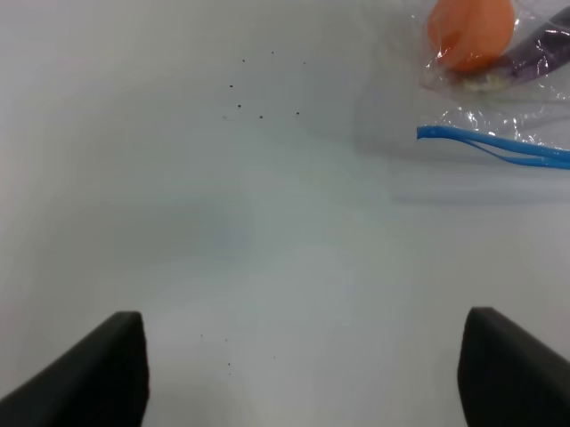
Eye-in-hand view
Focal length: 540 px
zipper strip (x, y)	(498,147)
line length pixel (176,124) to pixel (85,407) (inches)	13.4
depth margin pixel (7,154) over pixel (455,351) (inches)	2.6
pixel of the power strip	not in frame
